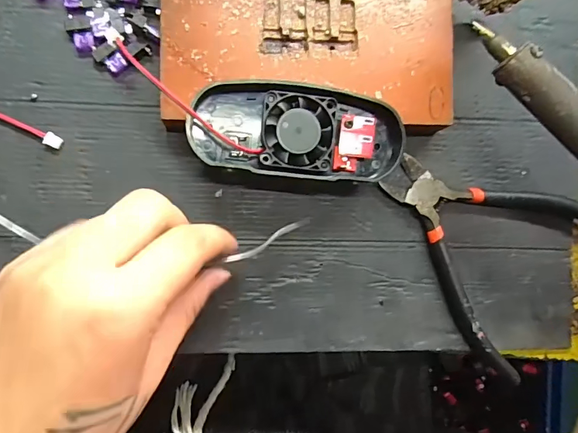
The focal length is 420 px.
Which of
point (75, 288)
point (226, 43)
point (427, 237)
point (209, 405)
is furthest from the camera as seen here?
point (209, 405)

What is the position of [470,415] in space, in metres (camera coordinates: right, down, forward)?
(0.360, 0.399, 0.850)

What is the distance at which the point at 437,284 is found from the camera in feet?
0.882

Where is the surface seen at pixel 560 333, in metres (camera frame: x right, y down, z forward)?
(0.177, 0.077, 0.282)

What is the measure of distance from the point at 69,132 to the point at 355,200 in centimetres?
17.8

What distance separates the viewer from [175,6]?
0.758 feet

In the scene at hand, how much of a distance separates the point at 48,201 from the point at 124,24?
0.113m

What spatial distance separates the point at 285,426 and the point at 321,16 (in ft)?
0.962

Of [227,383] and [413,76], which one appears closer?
[413,76]

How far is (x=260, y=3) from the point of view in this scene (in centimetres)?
23.8

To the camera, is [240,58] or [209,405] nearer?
[240,58]

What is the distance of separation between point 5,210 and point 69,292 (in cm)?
12.6

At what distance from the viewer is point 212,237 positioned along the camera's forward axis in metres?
0.192

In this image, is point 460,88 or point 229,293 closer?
point 229,293

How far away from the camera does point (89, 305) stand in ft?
0.468

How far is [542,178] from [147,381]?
26.6cm

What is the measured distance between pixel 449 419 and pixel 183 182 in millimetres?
847

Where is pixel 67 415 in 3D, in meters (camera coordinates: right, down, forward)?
(-0.079, 0.071, 0.143)

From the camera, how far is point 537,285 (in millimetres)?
277

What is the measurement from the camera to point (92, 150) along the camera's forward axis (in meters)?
0.244

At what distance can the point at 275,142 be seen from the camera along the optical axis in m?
0.225

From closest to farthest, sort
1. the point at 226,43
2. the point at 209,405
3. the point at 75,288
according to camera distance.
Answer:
1. the point at 75,288
2. the point at 226,43
3. the point at 209,405

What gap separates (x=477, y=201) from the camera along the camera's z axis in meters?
0.266
